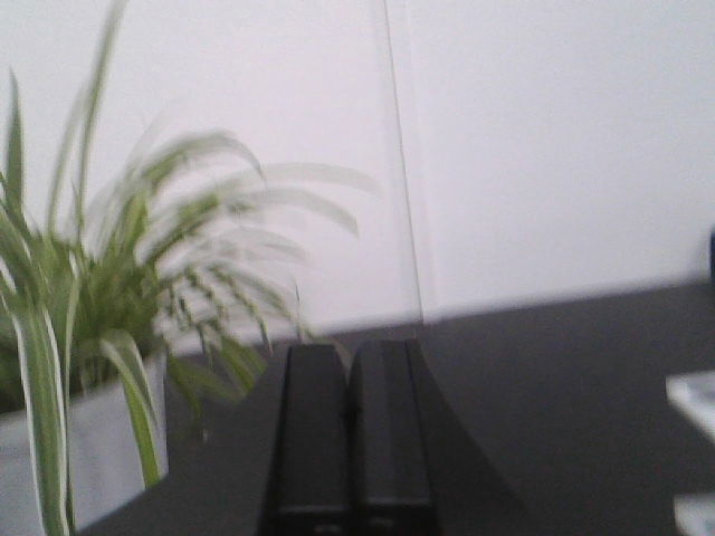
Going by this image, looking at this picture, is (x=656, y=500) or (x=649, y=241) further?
(x=649, y=241)

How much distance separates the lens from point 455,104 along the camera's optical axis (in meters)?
0.78

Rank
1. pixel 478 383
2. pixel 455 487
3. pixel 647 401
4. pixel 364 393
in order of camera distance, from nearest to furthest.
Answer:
pixel 455 487 → pixel 364 393 → pixel 647 401 → pixel 478 383

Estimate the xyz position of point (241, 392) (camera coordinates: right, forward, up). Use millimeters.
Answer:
(-111, 586, -158)

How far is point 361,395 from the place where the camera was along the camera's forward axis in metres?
0.09

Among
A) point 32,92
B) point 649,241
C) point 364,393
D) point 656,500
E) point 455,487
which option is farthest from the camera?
point 649,241

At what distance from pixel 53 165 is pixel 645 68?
84.2 centimetres

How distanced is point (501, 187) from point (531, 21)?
0.748 feet

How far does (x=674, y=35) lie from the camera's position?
0.77 metres

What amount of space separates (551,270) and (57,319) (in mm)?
693

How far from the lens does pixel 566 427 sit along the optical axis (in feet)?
1.65

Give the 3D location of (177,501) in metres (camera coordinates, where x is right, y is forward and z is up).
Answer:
(-0.021, 0.068, -0.032)

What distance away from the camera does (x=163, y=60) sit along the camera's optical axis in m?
0.75

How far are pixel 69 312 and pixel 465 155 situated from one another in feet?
1.96

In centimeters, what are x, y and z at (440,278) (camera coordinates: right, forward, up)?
(14.1, 82.4, -5.2)

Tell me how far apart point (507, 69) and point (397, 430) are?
0.77m

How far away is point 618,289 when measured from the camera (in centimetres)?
83.8

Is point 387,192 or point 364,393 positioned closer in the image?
point 364,393

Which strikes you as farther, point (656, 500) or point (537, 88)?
point (537, 88)

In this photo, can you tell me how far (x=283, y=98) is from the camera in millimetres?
768

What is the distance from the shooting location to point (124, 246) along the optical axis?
437mm

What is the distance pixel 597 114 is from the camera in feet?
2.59

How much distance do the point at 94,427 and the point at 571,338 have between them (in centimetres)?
55.2
